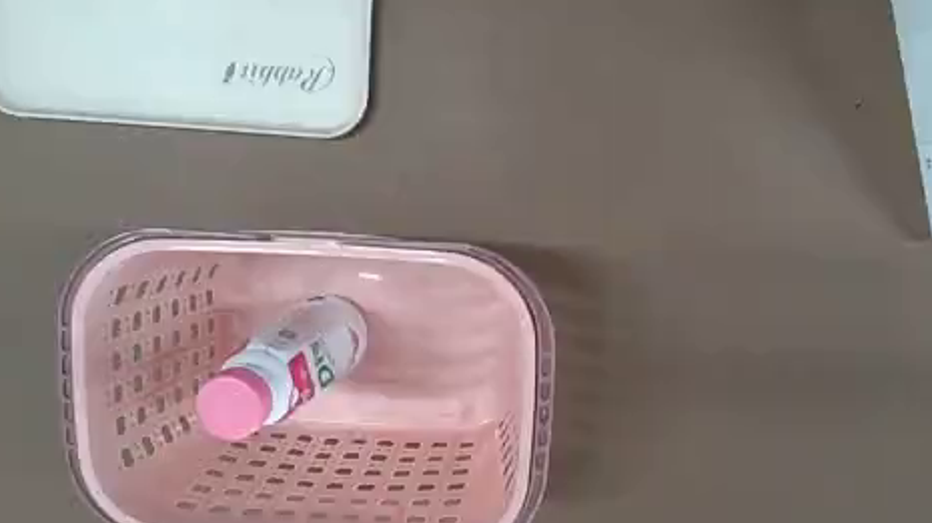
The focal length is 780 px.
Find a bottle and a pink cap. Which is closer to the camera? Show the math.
Bottle: at (315, 347), depth: about 51.6 cm
Pink cap: at (235, 403), depth: about 43.6 cm
Comparison: 43.6 < 51.6
Answer: pink cap
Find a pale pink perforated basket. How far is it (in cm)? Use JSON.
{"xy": [421, 453], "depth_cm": 61.5}
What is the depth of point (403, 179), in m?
0.62
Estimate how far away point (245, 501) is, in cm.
53.0
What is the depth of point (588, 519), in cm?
66.7
